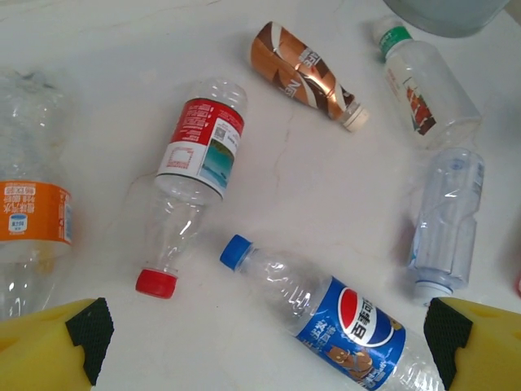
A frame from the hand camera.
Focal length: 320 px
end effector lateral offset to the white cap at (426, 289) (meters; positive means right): +0.16
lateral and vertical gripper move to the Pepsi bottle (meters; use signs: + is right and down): (+0.06, +0.14)
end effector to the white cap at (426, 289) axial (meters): 0.17
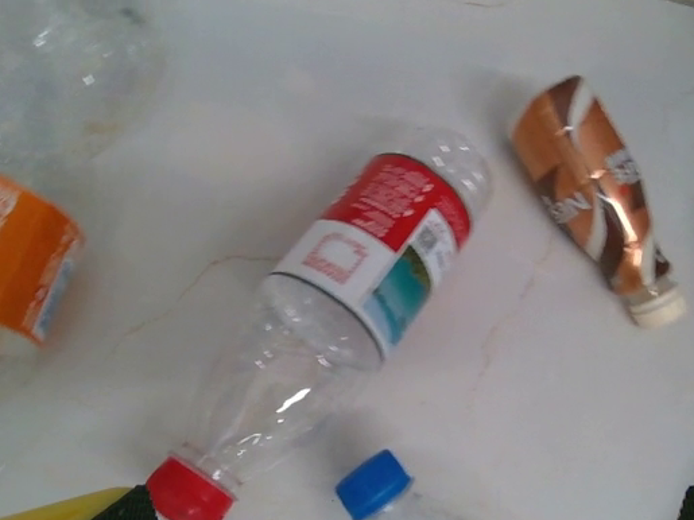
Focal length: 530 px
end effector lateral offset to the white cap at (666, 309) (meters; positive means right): +0.16
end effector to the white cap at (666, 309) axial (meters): 0.23
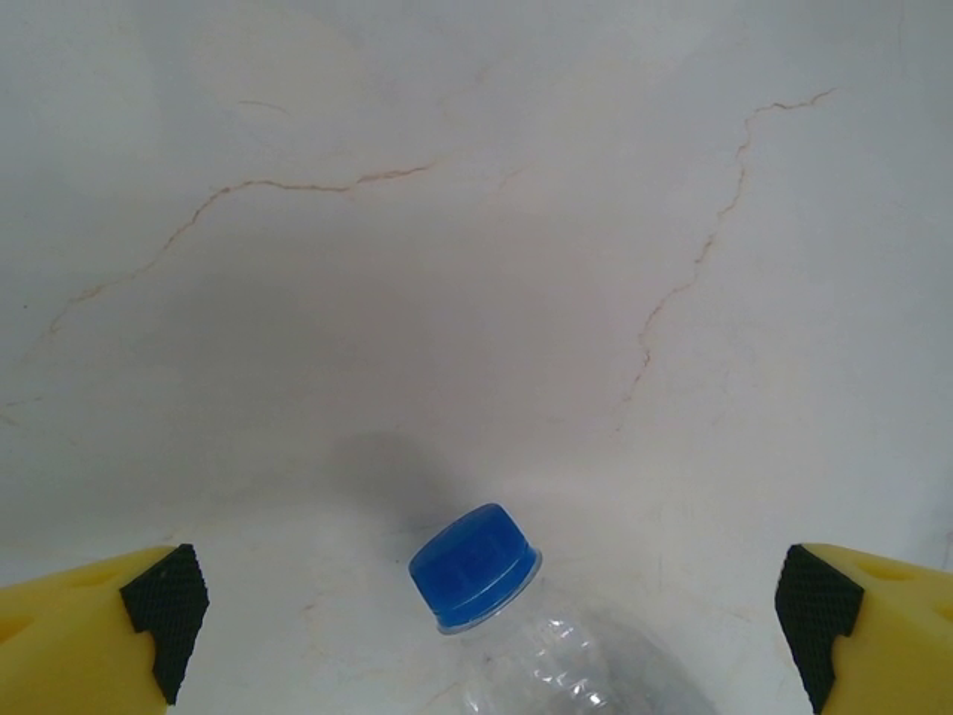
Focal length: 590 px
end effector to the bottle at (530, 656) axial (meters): 0.05
